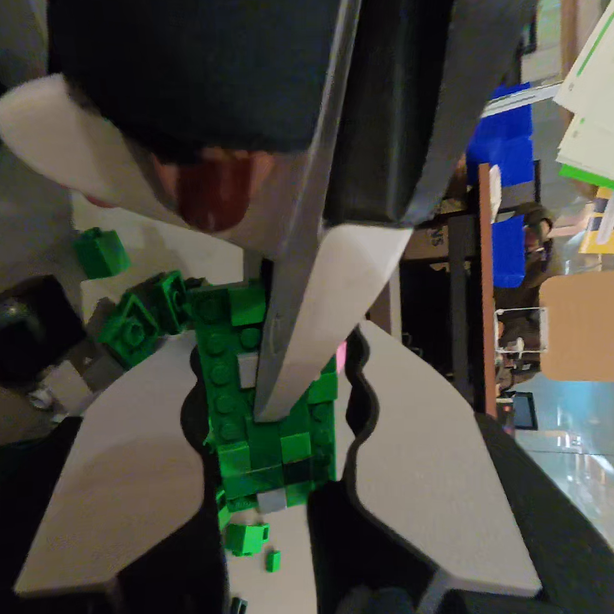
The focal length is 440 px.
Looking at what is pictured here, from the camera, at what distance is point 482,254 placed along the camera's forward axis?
4.960 ft

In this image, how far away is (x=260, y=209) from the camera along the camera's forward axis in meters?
0.074

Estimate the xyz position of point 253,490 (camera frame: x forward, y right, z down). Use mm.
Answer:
(108, -14, 49)

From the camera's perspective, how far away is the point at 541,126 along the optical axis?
3637mm

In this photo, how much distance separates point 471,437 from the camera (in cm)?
8.5

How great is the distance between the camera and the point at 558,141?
365.0 centimetres

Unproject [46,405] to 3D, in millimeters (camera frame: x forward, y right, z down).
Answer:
(93, -59, 23)

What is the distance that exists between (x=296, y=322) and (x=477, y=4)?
0.046m

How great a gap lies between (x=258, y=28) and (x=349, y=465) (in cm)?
6.5

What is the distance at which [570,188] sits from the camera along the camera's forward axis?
3551 mm

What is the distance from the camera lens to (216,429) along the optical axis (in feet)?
0.338

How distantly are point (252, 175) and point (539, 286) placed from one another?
1748 mm

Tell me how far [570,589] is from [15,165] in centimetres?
12.8

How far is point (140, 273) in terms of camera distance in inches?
5.14

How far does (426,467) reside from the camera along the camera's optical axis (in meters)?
0.078

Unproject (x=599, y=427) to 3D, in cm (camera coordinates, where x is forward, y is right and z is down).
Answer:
(333.3, 218.4, 94.7)
